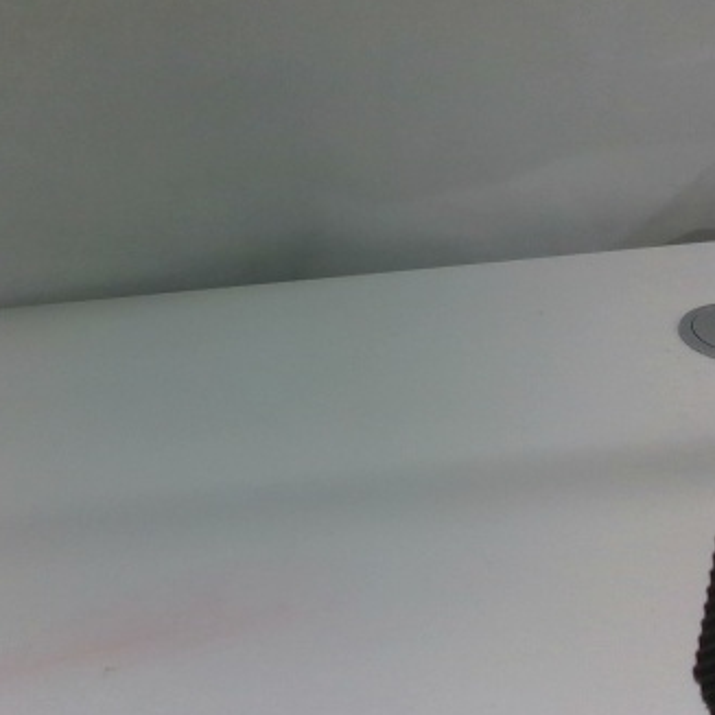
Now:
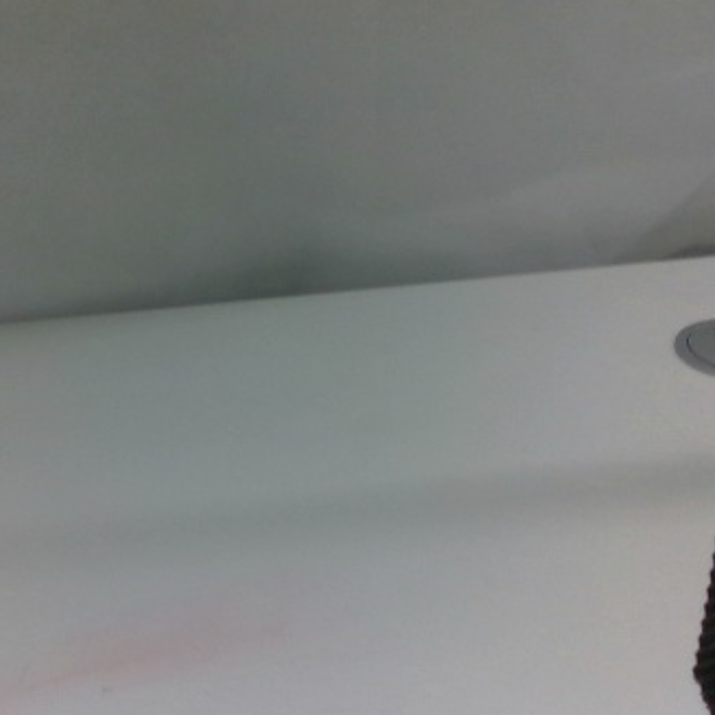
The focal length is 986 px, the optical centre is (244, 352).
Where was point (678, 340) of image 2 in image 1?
[683, 323]
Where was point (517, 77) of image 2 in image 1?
[521, 60]
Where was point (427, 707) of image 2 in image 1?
[429, 690]
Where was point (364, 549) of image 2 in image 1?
[365, 533]
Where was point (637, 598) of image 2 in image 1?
[640, 581]
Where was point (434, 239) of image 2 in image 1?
[437, 223]
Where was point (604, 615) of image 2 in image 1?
[607, 599]
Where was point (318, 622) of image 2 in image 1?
[319, 605]
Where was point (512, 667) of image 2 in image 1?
[514, 651]
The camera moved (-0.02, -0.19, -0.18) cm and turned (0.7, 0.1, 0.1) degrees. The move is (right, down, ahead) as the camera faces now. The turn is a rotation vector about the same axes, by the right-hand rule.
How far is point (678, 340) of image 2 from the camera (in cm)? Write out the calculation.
In image 1: (683, 323)
Lens distortion: small
Corrected for the turn = (683, 323) rotated by (-0.7, -0.1, -0.1) degrees = (681, 334)
Shift in y = 334 − 340 = -6 px, too small to triangulate
Depth ≈ 49.1 cm
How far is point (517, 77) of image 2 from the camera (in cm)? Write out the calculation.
In image 1: (521, 60)
Lens distortion: small
Corrected for the turn = (521, 60) rotated by (-0.7, -0.1, -0.1) degrees = (518, 73)
Shift in y = 73 − 77 = -4 px, too small to triangulate
Depth ≈ 55.0 cm
